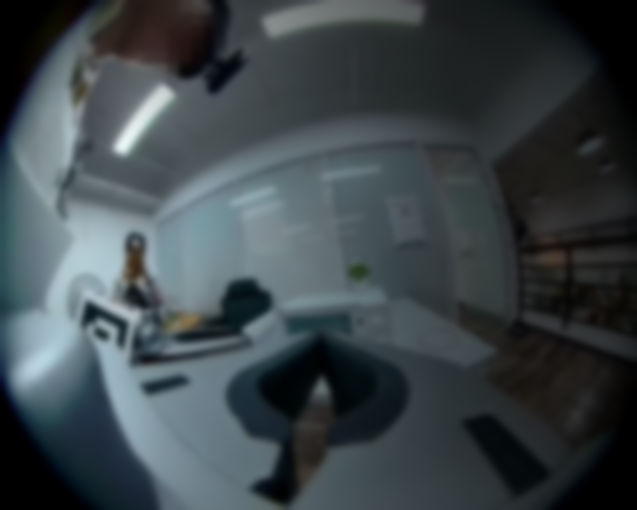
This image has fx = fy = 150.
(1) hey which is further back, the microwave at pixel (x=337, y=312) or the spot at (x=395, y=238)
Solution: the spot at (x=395, y=238)
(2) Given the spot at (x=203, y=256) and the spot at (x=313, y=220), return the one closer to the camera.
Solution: the spot at (x=313, y=220)
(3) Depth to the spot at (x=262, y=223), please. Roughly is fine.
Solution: 1.6 m
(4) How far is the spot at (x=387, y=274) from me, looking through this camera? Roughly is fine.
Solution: 1.4 m
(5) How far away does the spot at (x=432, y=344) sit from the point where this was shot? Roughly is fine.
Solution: 0.5 m
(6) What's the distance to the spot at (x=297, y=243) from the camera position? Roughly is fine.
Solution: 1.6 m
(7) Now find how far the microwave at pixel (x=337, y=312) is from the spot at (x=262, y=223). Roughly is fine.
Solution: 1.4 m
